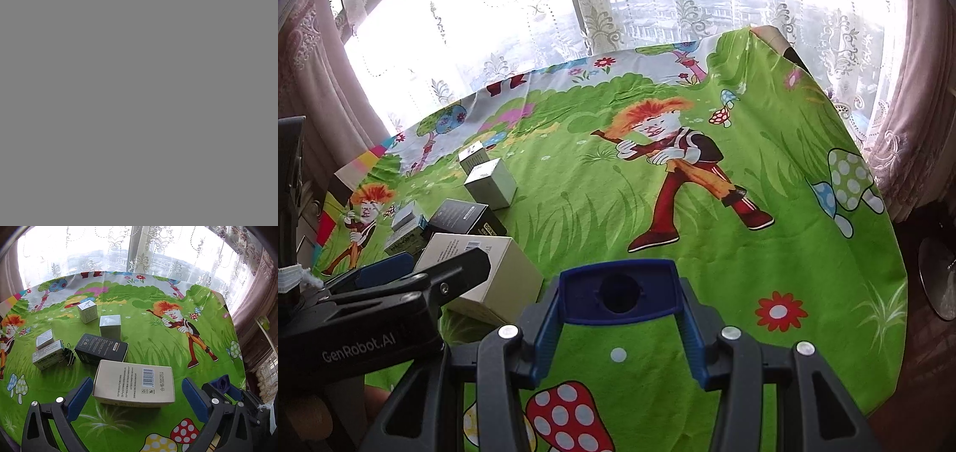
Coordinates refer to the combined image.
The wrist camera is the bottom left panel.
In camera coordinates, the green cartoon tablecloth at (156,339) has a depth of 24 centimeters.
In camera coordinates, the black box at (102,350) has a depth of 16 centimeters.
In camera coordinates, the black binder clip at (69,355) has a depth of 16 centimeters.
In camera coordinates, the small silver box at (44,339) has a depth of 15 centimeters.
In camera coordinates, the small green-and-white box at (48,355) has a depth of 14 centimeters.
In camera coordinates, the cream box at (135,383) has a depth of 12 centimeters.
